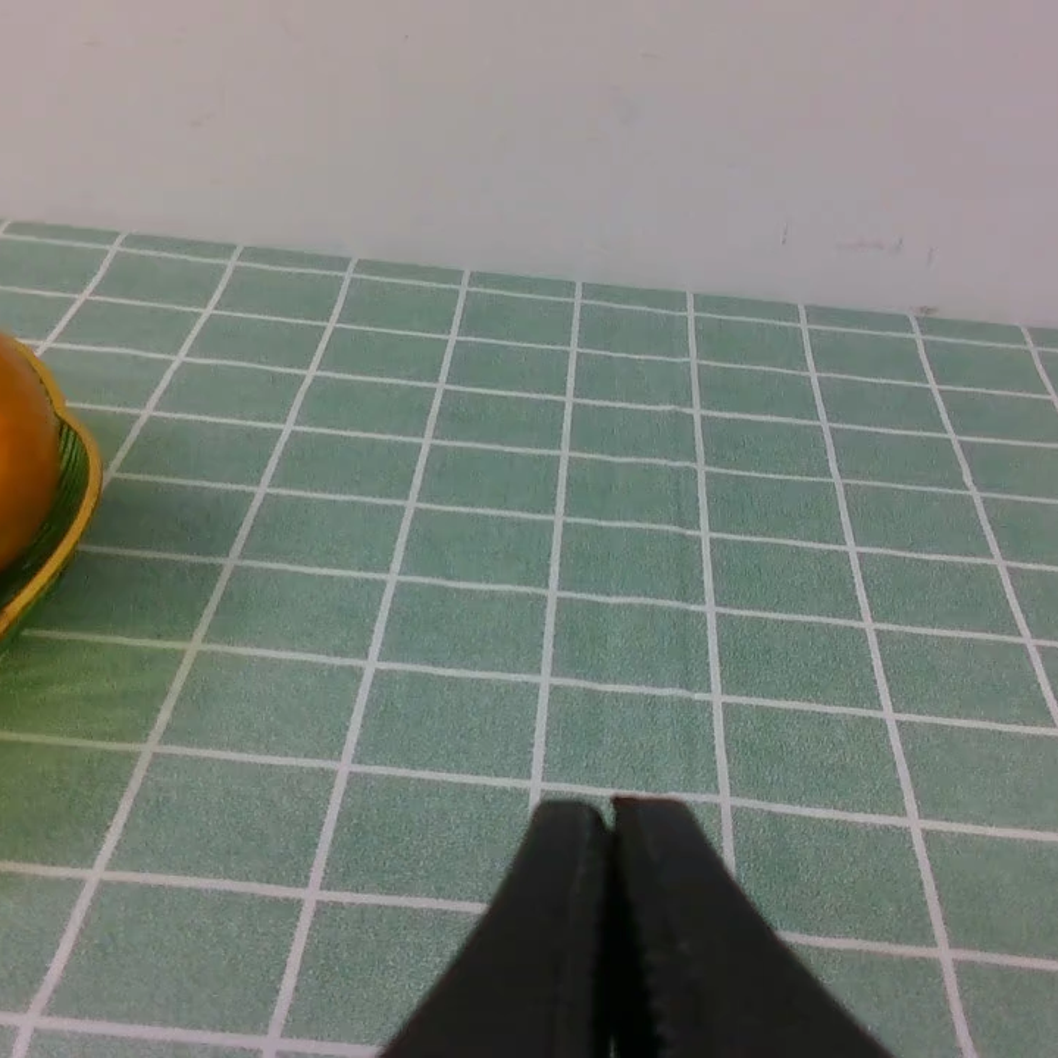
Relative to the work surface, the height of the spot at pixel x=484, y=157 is 0.050 m.
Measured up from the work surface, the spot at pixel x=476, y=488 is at 0.000 m.
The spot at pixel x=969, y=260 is 0.027 m above the work surface.
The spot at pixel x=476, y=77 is 0.083 m above the work surface.
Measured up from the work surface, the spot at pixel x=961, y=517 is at 0.000 m.
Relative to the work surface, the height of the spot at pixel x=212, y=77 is 0.070 m.
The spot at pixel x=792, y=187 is 0.052 m above the work surface.
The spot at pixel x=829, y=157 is 0.066 m above the work surface.
